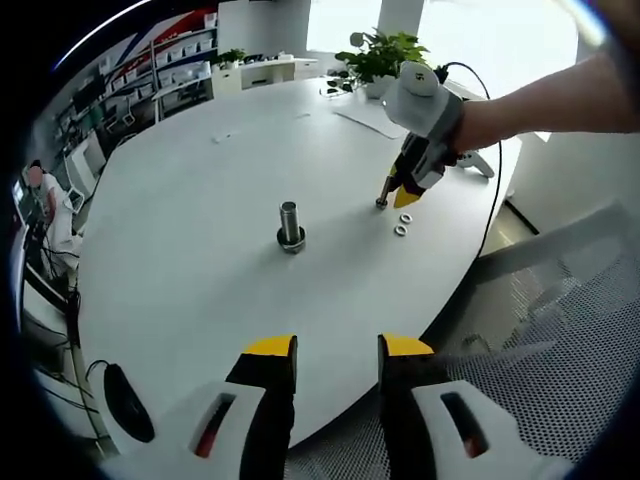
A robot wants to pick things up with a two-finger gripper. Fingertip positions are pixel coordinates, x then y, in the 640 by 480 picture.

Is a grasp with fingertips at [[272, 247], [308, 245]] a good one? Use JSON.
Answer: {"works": false, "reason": "misses"}

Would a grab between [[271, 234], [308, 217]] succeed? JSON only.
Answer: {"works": true}

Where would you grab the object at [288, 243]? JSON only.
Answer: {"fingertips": [[273, 227], [307, 225]]}

